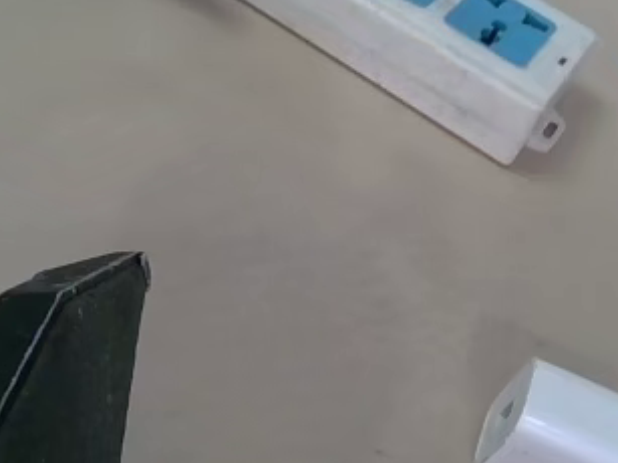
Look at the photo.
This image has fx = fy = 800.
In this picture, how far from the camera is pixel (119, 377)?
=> approx. 3.8 inches
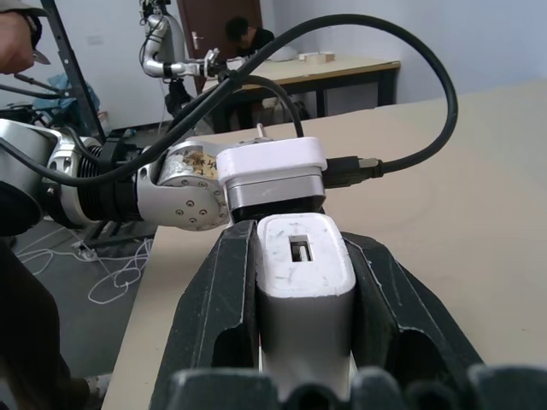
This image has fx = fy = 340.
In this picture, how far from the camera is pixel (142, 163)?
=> approx. 6.3 inches
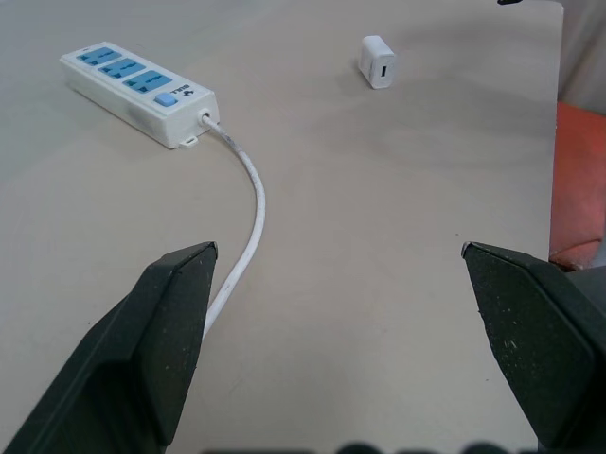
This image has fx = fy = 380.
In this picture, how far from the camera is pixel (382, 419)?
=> approx. 7.1 inches
